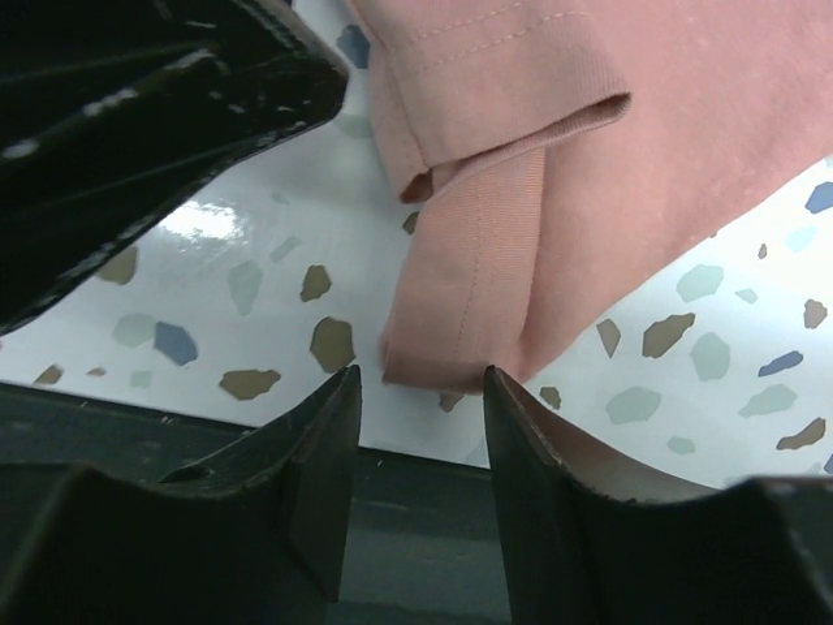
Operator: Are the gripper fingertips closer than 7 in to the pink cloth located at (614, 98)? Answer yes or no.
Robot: Yes.
